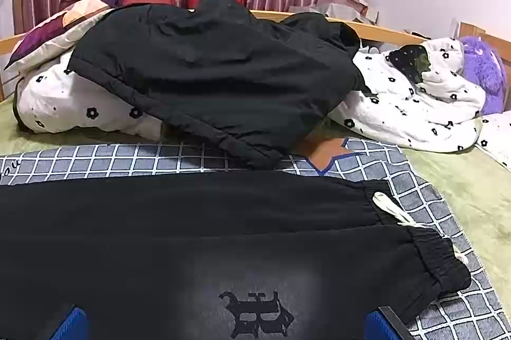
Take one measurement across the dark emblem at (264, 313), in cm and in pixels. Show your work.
True size ≈ 6.0 cm
Edges: (231, 315), (291, 313)
Size in pixels = √((291 − 231)² + (315 − 313)²) = 60 px
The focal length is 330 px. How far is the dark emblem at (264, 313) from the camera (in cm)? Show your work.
Distance = focal length × true size ÷ size in pixels = 330 × 6.0 ÷ 60 = 33.0 cm
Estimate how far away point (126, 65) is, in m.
0.530
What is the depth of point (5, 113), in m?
0.859
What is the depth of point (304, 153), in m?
0.620
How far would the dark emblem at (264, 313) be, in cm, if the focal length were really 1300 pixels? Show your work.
Distance = focal length × true size ÷ size in pixels = 1300 × 6.0 ÷ 60 = 130.0 cm
